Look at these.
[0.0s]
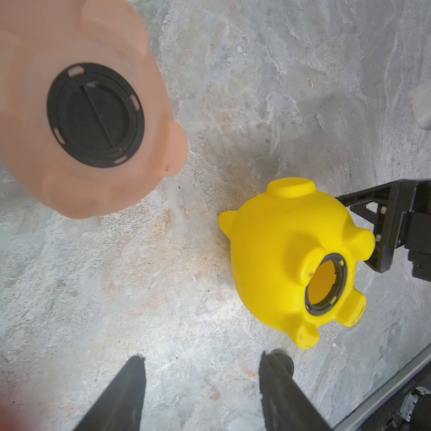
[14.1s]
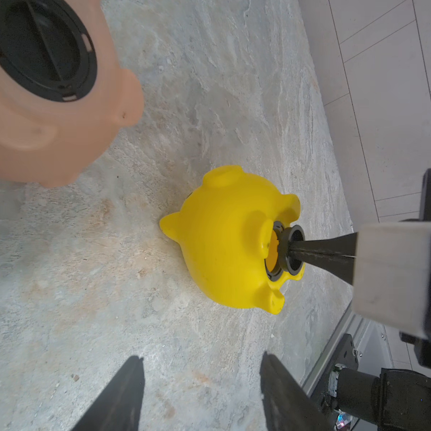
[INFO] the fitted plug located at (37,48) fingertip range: 6in
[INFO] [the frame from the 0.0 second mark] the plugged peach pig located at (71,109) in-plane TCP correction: 2in left and 3in up
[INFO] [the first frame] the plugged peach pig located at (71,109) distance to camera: 4in
